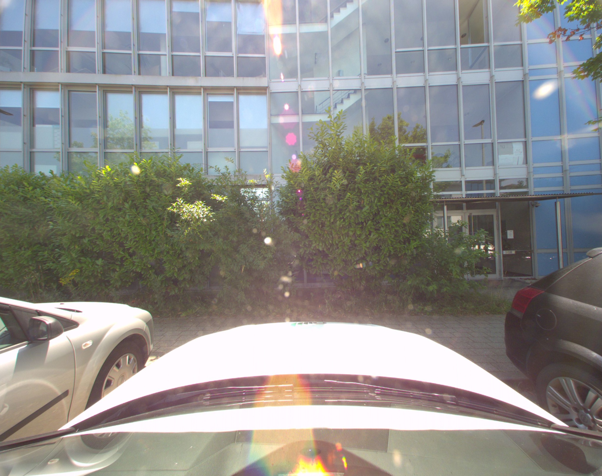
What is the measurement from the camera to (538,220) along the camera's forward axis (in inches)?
327

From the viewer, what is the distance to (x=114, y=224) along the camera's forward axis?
15.2 feet

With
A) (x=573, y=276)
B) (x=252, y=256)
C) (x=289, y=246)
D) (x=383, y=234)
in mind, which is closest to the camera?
(x=573, y=276)

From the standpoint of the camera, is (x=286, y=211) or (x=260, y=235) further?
(x=286, y=211)

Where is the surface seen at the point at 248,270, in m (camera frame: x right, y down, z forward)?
(-1.16, 0.68, 4.61)

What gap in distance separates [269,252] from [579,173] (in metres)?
11.7

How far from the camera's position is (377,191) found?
4.12 meters

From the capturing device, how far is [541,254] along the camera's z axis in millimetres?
8395

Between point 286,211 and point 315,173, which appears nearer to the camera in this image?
point 315,173

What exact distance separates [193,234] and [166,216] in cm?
89

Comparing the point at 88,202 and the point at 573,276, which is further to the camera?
the point at 88,202

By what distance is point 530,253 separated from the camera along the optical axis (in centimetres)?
834

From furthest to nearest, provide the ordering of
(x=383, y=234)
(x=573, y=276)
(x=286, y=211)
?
(x=286, y=211) → (x=383, y=234) → (x=573, y=276)

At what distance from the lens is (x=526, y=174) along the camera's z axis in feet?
27.4

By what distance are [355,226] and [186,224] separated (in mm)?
3370

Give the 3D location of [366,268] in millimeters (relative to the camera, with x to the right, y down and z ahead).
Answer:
(1229, 632, 4531)

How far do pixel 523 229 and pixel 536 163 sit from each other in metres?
2.45

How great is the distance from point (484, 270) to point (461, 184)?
509 centimetres

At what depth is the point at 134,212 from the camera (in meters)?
4.20

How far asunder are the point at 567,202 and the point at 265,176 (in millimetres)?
11080

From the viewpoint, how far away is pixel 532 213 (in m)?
8.25

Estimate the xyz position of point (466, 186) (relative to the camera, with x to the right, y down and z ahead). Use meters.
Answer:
(6.84, -2.10, 9.53)

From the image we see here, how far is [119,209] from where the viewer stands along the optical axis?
166 inches
